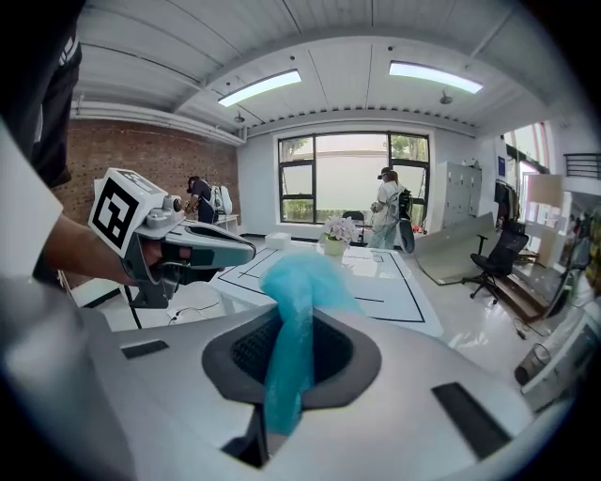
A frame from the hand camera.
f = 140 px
Q1. What's the camera's distance to the surface at [416, 278]? A rough figure will do.
A1. 166 cm.

Q2. What's the depth to the surface at [174, 301]? A rough figure will do.
A2. 132 cm.

Q3. Estimate how far the surface at [343, 179] lies from the surface at [350, 112] in the physical scene. A rough figure will do.
A3. 145 cm.

